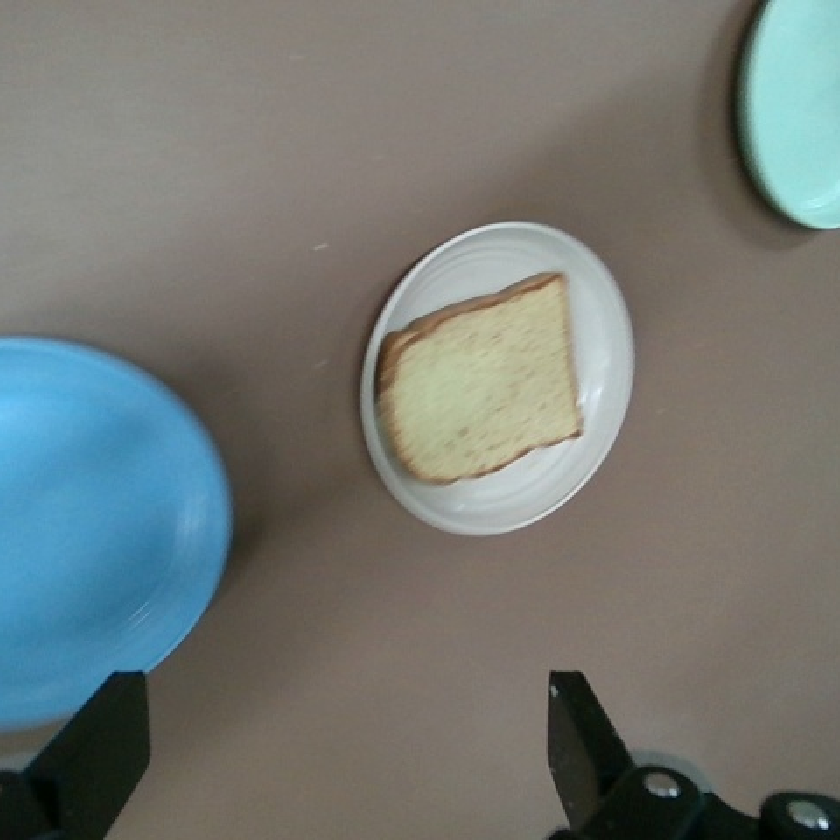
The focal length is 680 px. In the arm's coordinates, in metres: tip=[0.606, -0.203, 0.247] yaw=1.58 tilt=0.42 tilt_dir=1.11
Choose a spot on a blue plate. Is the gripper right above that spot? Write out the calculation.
Blue plate: at (32, 511)
Going straight down, the gripper lands at: (215, 432)
Error right in the picture ≈ -0.097 m
Error up in the picture ≈ -0.027 m
Picture right, in the arm's axes = (cos(yaw), sin(yaw)) = (cos(1.58), sin(1.58)) = (-0.009, 1.000)
Picture up, in the arm's axes = (-sin(yaw), cos(yaw)) = (-1.000, -0.009)
Move = error right × picture right + error up × picture up = -0.097 × (-0.009, 1.000) + (-0.027) × (-1.000, -0.009) = (0.028, -0.097) m
Goal = tip + move = (0.606, -0.203) + (0.028, -0.097) = (0.634, -0.300) m
Distance to move = √(0.028² + (-0.097)²) = 0.101 m
Lined up (within 0.02 m)? 0.101 ≥ 0.02, so no
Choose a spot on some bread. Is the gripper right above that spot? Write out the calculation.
Bread: at (476, 384)
Going straight down, the gripper lands at: (215, 432)
Error right in the picture ≈ 0.159 m
Error up in the picture ≈ 0.015 m
Picture right, in the arm's axes = (cos(yaw), sin(yaw)) = (cos(1.58), sin(1.58)) = (-0.009, 1.000)
Picture up, in the arm's axes = (-sin(yaw), cos(yaw)) = (-1.000, -0.009)
Move = error right × picture right + error up × picture up = 0.159 × (-0.009, 1.000) + 0.015 × (-1.000, -0.009) = (-0.016, 0.159) m
Goal = tip + move = (0.606, -0.203) + (-0.016, 0.159) = (0.590, -0.044) m
Distance to move = √((-0.016)² + 0.159²) = 0.160 m
Lined up (within 0.02 m)? 0.160 ≥ 0.02, so no
